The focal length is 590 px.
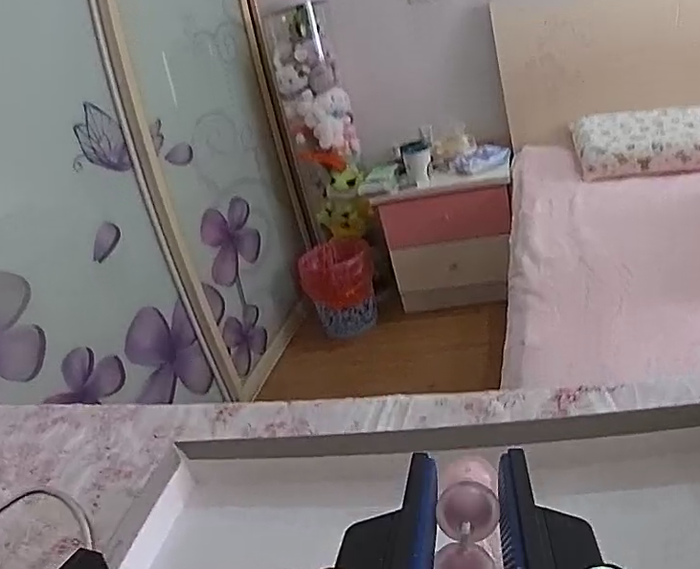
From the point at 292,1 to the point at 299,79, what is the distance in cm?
31.0

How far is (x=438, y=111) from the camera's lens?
7.041ft

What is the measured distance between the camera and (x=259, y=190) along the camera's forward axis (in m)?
2.17

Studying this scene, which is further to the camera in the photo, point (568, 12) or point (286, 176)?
point (286, 176)

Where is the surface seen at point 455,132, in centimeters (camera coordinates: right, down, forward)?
(36.9, -55.5, 208.2)

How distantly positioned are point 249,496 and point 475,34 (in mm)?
2006

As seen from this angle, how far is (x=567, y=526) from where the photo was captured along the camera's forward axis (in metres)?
0.09

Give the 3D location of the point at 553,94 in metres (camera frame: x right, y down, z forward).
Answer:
(0.689, -0.682, 1.921)

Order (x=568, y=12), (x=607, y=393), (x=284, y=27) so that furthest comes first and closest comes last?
1. (x=284, y=27)
2. (x=568, y=12)
3. (x=607, y=393)

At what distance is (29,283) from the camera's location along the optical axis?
3.840 feet

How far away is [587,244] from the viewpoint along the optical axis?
49.34 inches

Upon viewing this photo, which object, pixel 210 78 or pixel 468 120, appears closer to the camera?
pixel 210 78

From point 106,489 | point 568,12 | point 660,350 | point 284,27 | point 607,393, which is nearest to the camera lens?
point 607,393

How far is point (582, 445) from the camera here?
0.28m

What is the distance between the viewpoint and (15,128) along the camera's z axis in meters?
1.15

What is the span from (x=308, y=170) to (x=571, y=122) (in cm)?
99.3

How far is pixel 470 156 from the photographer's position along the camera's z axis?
6.603 feet

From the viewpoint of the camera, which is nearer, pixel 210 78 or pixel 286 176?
pixel 210 78

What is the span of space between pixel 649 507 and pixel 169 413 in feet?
1.23

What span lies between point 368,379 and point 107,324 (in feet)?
2.71

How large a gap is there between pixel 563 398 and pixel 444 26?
1952 mm

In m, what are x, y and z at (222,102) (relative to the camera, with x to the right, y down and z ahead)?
(-0.458, -0.626, 1.958)

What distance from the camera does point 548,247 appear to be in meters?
1.29
